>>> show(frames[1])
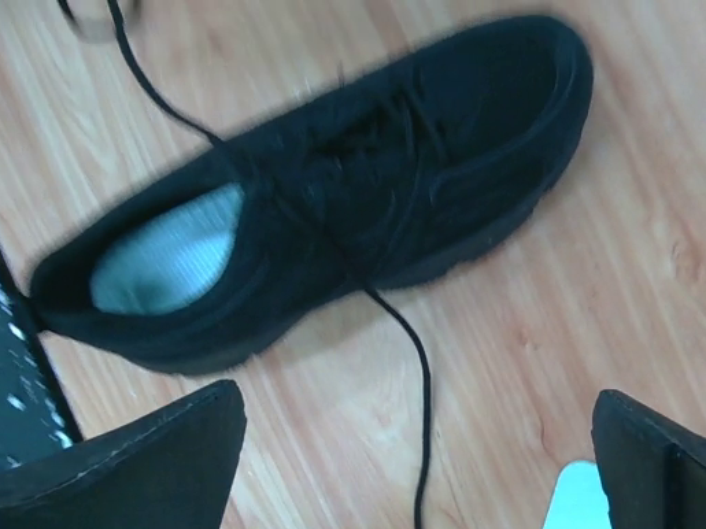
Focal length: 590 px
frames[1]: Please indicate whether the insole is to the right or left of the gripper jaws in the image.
left
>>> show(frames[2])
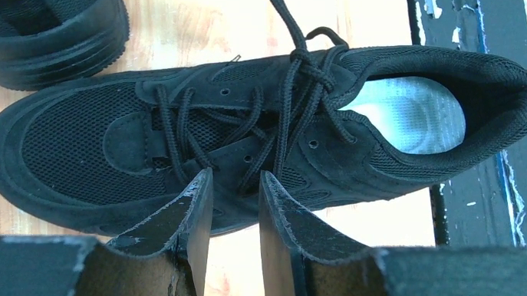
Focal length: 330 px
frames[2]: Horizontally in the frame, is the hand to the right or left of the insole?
left
